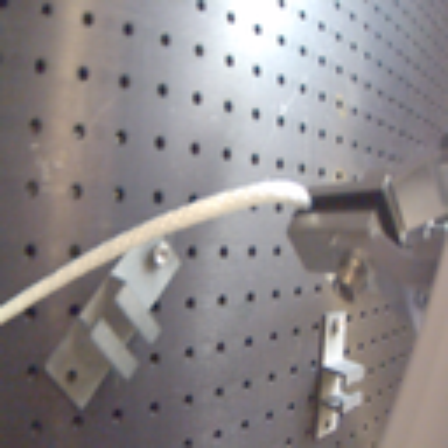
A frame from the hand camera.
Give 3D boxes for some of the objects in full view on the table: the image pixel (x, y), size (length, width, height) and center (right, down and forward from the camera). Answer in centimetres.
1. silver metal bracket: [92, 348], [8.8, 3.0, 2.9], [-5.6, 3.9, 18.9] cm

